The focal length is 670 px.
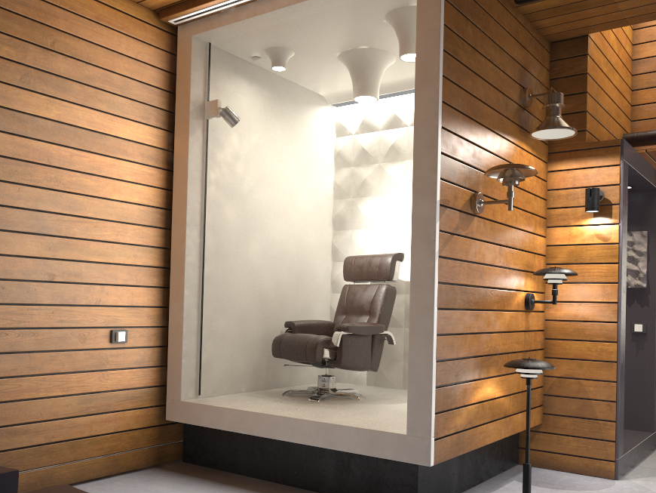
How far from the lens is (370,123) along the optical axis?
573cm

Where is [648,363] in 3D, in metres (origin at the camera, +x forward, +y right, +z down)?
(5.47, 2.68, 0.97)

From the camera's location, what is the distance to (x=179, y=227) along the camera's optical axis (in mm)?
4554

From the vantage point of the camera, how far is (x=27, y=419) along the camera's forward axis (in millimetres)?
3750

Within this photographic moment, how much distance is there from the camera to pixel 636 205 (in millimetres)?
5663

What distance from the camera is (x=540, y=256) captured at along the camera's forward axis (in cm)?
469

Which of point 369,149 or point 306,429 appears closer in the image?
point 306,429

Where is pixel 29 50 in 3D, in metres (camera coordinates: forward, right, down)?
(3.88, -1.68, -1.10)

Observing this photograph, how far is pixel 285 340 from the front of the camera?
4.77 metres

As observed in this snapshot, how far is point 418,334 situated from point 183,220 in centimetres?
193

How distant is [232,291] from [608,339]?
265cm

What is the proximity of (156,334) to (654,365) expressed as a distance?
13.1ft

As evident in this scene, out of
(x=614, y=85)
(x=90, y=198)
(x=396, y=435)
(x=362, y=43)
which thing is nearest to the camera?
(x=396, y=435)

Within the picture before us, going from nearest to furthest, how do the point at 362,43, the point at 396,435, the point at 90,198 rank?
the point at 396,435
the point at 90,198
the point at 362,43

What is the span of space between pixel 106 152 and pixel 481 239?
237cm

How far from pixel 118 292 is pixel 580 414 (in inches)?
127

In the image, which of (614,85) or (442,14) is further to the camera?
(614,85)

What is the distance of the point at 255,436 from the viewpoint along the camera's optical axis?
4.25 metres

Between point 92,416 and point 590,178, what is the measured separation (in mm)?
3660

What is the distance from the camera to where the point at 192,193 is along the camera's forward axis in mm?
4580

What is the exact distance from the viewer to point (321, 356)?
450 centimetres

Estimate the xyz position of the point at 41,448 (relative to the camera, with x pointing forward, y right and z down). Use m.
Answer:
(3.80, -1.65, 1.16)

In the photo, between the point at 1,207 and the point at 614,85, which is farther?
the point at 614,85
